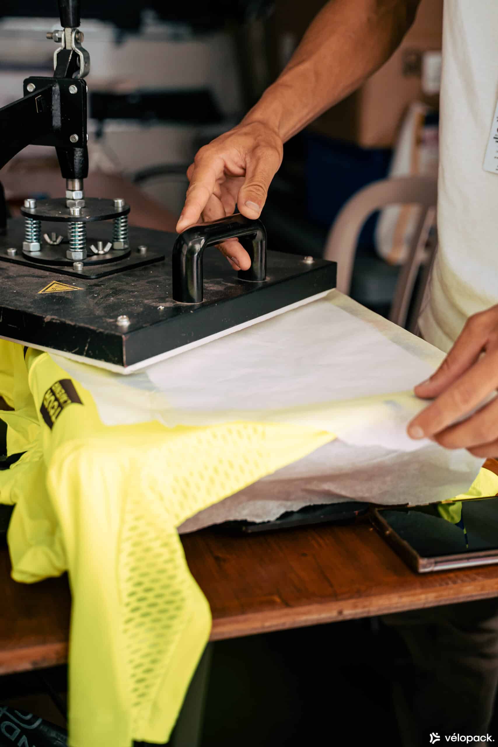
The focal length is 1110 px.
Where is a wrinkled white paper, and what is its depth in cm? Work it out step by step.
Pixel: (304, 389)
Endpoints: (53, 356), (480, 461)
Span in the image = √((480 - 53)² + (461 - 356)²) = 440 px
True span ≈ 41.4 cm
Depth = focal length · true span / span in the image = 1110 · 41.4 / 440 = 104.4 cm
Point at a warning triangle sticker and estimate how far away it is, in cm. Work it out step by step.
Pixel: (58, 287)
Endpoints: (38, 291), (81, 287)
Span in the image = √((81 - 38)² + (291 - 287)²) = 43 px
True span ≈ 4.6 cm
Depth = focal length · true span / span in the image = 1110 · 4.6 / 43 = 118.7 cm
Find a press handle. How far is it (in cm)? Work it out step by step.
Pixel: (210, 237)
Endpoints: (172, 275), (264, 228)
Span in the image = √((264 - 172)² + (275 - 228)²) = 103 px
True span ≈ 10.3 cm
Depth = focal length · true span / span in the image = 1110 · 10.3 / 103 = 111.0 cm
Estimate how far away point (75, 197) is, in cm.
126.7
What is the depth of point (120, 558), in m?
0.907
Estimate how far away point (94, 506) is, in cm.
90.5
